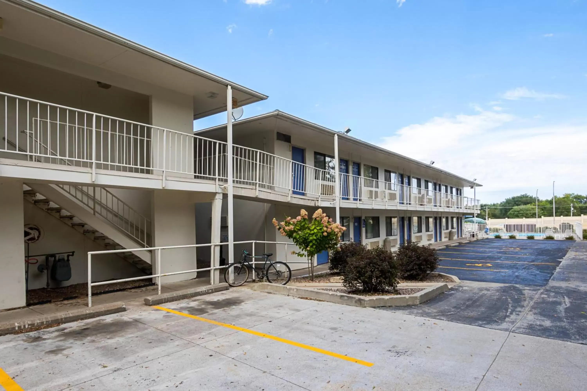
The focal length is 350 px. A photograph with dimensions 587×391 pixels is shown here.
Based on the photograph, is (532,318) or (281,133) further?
(281,133)

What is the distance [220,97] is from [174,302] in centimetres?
620

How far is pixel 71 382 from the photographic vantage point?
3.74 metres

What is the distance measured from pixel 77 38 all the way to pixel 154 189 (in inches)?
136

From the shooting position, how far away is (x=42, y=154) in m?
5.56

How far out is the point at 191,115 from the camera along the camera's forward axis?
1066cm

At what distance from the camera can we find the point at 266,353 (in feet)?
14.9

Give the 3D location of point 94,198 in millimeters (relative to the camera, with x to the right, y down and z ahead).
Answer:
(-5240, 90, 9203)

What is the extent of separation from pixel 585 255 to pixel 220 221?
63.3ft

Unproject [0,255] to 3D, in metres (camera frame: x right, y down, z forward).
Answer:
(-5.60, 1.15, 6.68)

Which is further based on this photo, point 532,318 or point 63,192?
point 63,192

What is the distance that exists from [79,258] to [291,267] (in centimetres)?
701

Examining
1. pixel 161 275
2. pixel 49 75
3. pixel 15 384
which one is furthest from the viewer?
pixel 49 75

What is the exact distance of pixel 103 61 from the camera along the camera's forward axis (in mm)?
8250

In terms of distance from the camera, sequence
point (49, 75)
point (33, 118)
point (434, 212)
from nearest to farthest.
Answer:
point (33, 118) < point (49, 75) < point (434, 212)

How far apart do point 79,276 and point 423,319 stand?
881 centimetres

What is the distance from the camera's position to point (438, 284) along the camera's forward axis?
9039mm

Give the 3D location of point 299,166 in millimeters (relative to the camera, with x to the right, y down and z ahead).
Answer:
(241, -1163, 14109)

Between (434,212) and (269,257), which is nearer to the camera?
(269,257)

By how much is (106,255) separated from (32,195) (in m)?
2.63

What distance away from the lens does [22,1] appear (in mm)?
5793

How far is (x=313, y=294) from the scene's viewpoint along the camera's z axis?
314 inches

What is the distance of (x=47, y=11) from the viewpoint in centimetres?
614
